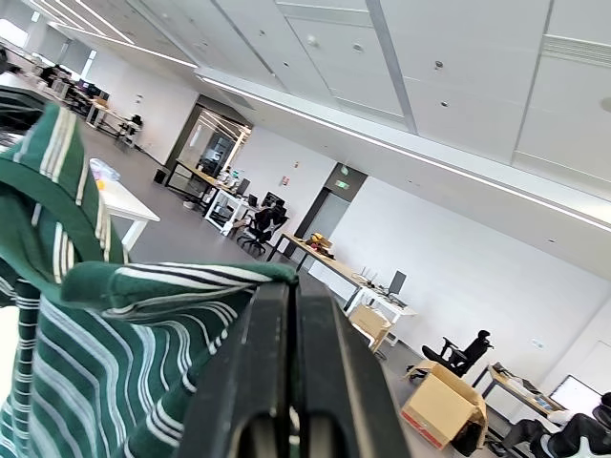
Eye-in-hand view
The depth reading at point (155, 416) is 9 cm.
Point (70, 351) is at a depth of 12 cm.
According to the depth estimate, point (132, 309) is 9 cm from the camera.
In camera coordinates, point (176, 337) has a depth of 10 cm.
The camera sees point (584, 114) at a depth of 193 cm.
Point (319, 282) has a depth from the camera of 9 cm.
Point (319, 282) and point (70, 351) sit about 12 cm from each other.
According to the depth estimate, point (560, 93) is 190 cm from the camera.
